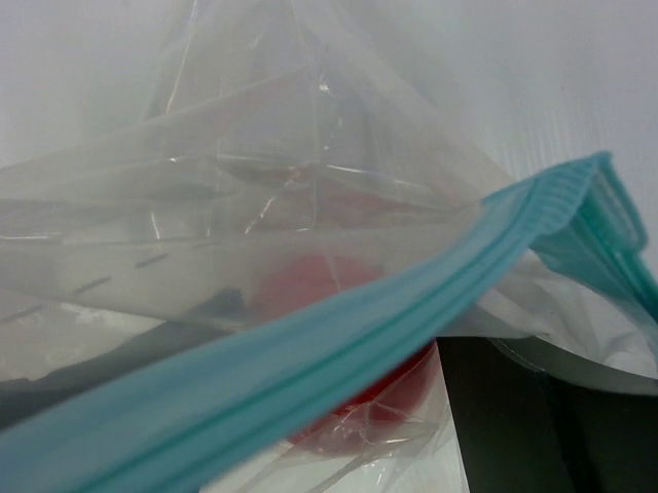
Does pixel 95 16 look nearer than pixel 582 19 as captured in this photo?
Yes

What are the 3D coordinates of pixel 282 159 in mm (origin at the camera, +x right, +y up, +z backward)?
(-24, 41, -189)

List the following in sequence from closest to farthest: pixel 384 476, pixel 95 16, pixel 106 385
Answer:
pixel 106 385 < pixel 95 16 < pixel 384 476

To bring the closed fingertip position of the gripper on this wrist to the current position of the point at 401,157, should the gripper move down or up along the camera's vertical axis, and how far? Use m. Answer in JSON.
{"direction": "up", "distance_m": 0.062}

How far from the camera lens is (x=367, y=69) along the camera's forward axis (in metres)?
0.19

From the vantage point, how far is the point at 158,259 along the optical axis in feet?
0.60

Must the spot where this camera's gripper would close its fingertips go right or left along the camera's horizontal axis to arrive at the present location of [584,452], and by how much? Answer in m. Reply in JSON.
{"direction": "right", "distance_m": 0.037}

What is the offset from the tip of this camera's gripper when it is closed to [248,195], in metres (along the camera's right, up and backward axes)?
(-0.041, 0.043, -0.039)

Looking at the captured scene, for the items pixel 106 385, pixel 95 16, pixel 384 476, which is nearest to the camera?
pixel 106 385

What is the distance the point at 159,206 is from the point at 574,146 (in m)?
0.21

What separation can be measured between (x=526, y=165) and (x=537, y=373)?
156mm

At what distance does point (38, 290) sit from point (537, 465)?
0.655 feet

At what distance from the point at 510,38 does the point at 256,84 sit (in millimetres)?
124

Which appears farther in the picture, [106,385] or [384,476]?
[384,476]

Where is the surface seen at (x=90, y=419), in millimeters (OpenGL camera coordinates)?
(-37, -26, -60)

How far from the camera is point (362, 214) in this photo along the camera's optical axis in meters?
0.20

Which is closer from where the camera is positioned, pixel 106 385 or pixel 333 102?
pixel 106 385

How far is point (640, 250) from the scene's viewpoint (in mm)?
211

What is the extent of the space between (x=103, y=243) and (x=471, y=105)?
186 mm

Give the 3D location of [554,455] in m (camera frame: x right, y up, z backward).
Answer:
(0.037, -0.035, -0.067)

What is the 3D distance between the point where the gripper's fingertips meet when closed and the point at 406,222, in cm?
6.7

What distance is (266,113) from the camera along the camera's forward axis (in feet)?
0.61

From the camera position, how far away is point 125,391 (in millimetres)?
70

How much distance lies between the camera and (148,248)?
0.18 m

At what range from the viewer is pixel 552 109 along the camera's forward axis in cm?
20.0

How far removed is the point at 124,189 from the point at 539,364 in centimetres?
17.8

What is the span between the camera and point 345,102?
189 millimetres
